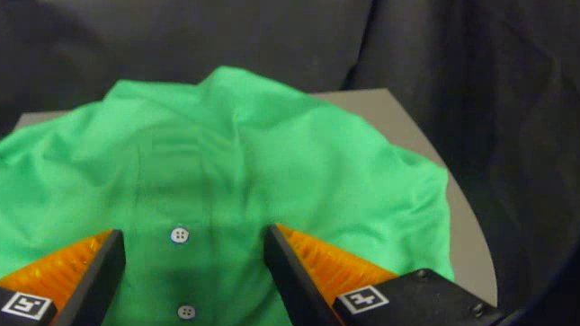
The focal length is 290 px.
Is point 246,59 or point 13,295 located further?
point 246,59

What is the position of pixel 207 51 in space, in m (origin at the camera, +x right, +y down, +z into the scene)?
(-0.184, -0.297, 0.620)

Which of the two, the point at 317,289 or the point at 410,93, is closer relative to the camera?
the point at 317,289

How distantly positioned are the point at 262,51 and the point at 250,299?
0.680 meters

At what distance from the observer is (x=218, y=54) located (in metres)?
0.638

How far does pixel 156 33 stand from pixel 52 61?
253mm

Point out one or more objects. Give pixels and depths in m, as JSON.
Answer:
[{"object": "black cloth wall", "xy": [152, 21], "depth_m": 0.499}, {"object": "grey tabletop", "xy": [403, 123], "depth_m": 0.279}, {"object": "green shirt", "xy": [169, 181], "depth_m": 0.151}]

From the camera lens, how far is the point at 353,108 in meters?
0.281

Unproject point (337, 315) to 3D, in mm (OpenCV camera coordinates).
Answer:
(20, 56, 83)

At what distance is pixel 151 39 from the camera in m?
0.532

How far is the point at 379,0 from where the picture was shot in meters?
0.626

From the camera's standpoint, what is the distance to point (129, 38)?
50.4 cm

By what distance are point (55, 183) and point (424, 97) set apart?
78.3 centimetres

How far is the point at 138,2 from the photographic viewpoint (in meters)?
0.452

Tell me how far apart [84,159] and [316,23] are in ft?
2.231

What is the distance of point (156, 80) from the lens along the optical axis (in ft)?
2.016

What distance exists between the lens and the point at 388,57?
714 mm

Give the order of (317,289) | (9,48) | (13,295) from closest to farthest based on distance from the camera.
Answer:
(13,295) → (317,289) → (9,48)
